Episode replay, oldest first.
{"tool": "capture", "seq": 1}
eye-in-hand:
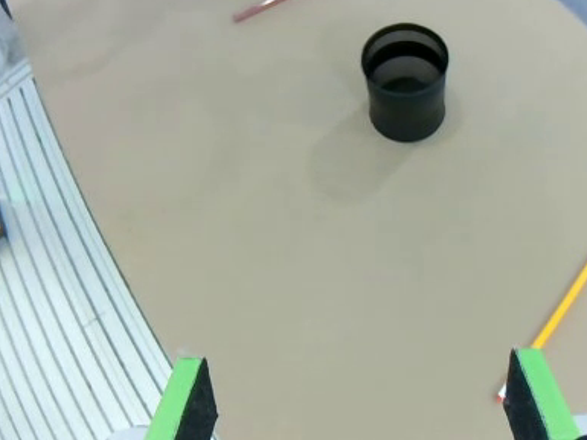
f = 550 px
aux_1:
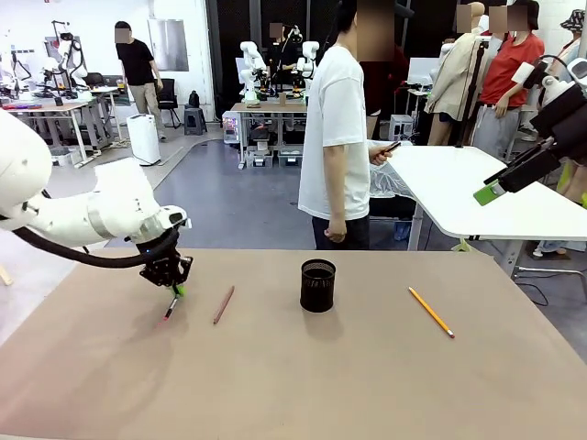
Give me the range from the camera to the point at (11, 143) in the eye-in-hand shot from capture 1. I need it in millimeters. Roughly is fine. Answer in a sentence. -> The point at (11, 143) in the eye-in-hand shot from capture 1 lies at roughly 869 millimeters from the camera.
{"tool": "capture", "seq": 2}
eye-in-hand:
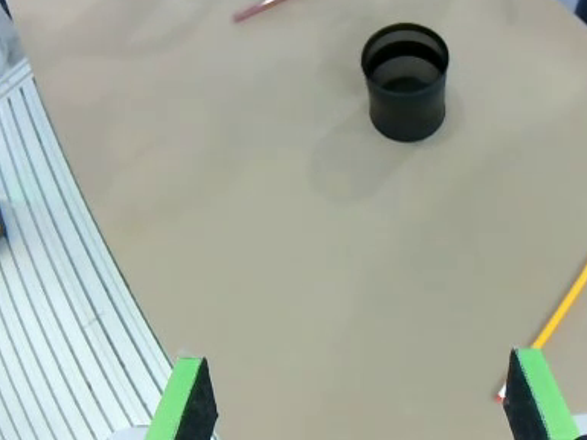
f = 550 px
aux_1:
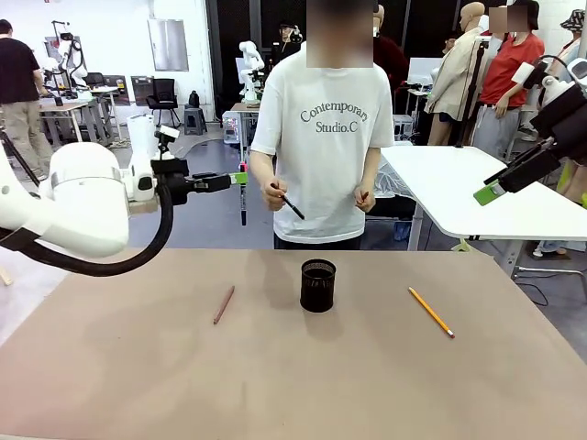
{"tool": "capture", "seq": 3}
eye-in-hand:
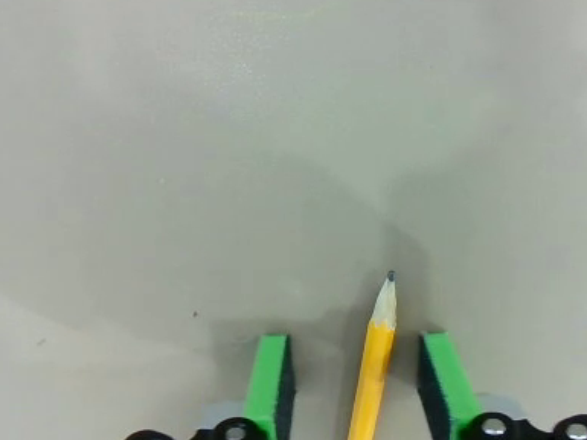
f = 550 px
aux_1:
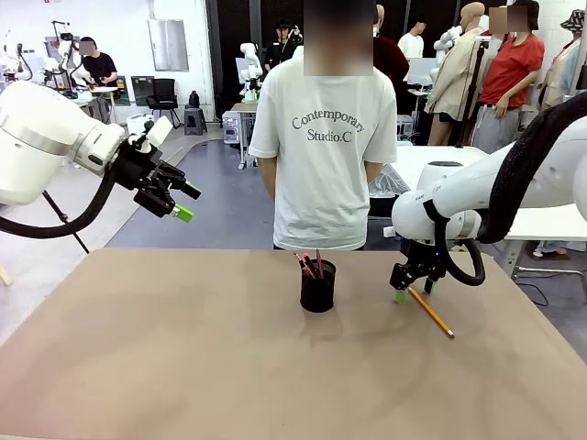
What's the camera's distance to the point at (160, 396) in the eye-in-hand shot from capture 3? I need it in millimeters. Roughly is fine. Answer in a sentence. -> In camera coordinates, the point at (160, 396) in the eye-in-hand shot from capture 3 has a depth of 177 millimeters.
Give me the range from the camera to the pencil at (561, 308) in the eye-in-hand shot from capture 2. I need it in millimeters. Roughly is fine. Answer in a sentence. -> The pencil at (561, 308) in the eye-in-hand shot from capture 2 has a depth from the camera of 478 millimeters.
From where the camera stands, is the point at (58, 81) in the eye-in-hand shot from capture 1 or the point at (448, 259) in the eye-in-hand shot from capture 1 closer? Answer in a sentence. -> In the comparison between the point at (58, 81) in the eye-in-hand shot from capture 1 and the point at (448, 259) in the eye-in-hand shot from capture 1, the closer to the camera is the point at (448, 259) in the eye-in-hand shot from capture 1.
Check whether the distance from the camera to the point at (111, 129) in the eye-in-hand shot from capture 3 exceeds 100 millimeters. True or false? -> True.
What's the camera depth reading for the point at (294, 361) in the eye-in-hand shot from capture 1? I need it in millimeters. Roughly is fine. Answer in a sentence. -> The distance from the camera to the point at (294, 361) in the eye-in-hand shot from capture 1 comes out to 525 millimeters.
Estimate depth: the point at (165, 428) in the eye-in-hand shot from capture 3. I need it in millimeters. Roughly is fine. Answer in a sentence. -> As far as I can tell, the point at (165, 428) in the eye-in-hand shot from capture 3 is 183 millimeters from the camera.
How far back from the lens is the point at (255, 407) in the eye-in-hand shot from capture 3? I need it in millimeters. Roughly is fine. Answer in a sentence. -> The point at (255, 407) in the eye-in-hand shot from capture 3 has a depth from the camera of 125 millimeters.
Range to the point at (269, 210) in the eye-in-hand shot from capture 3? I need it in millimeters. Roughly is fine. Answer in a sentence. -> The point at (269, 210) in the eye-in-hand shot from capture 3 lies at roughly 147 millimeters from the camera.
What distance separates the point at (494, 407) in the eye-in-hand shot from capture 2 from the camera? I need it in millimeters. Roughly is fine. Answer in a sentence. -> The camera is separated from the point at (494, 407) in the eye-in-hand shot from capture 2 by 471 millimeters.
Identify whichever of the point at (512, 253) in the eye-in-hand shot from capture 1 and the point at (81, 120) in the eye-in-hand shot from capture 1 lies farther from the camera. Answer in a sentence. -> Of the point at (512, 253) in the eye-in-hand shot from capture 1 and the point at (81, 120) in the eye-in-hand shot from capture 1, the more distant from the viewpoint is the point at (81, 120) in the eye-in-hand shot from capture 1.
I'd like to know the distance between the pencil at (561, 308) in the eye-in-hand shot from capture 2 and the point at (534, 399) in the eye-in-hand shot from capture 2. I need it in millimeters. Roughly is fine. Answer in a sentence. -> The estimated distance from the point at (534, 399) in the eye-in-hand shot from capture 2 to the pencil at (561, 308) in the eye-in-hand shot from capture 2 is 414 millimeters.
